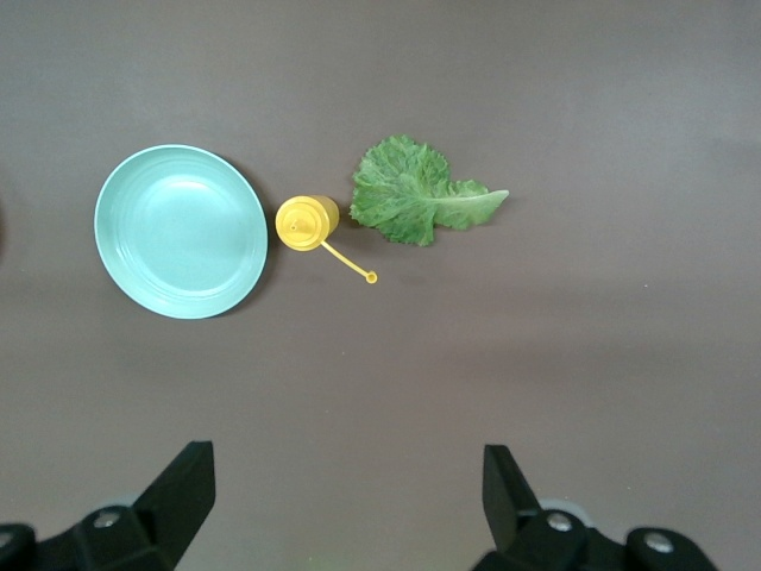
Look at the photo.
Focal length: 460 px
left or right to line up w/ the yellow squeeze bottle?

Left.

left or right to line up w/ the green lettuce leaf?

Right.

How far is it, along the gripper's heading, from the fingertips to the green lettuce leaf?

372 mm.

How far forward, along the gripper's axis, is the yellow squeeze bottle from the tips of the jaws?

244 mm.

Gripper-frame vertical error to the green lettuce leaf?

Up: 124 mm.

